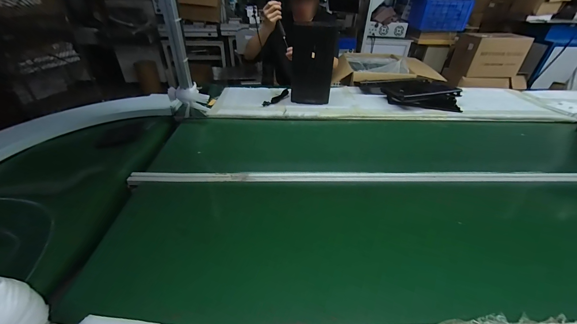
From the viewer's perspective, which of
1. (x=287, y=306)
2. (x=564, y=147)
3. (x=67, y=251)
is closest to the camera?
(x=67, y=251)

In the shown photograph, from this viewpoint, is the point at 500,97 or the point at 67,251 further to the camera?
the point at 500,97

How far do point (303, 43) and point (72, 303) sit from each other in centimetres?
114.5

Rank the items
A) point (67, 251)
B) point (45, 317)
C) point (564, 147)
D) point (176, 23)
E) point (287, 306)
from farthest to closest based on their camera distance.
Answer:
point (564, 147), point (176, 23), point (287, 306), point (67, 251), point (45, 317)

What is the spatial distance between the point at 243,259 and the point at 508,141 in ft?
4.04

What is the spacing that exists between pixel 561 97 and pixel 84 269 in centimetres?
236.8

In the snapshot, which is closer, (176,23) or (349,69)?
(176,23)

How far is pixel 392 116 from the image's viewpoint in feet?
3.89

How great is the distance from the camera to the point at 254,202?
2.555 ft

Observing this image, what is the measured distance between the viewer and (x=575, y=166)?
42.73 inches

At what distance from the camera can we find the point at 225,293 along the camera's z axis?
0.71m

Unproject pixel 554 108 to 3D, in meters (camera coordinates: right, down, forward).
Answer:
(1.462, -0.296, 1.368)

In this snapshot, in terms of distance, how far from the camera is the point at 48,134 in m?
0.97

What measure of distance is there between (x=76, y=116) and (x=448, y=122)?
1662 millimetres

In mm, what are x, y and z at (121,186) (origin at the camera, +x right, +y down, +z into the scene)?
(-498, 74, 744)

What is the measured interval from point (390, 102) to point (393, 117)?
0.18 m

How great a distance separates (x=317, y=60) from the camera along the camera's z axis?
1.15m

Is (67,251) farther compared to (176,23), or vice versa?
(176,23)

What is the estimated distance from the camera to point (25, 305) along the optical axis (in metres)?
0.34

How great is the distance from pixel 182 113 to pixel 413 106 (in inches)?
45.30

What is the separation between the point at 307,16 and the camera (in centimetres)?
144.8

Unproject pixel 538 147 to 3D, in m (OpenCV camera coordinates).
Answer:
(1.077, -0.062, 1.073)

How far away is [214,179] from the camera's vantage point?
0.77 metres
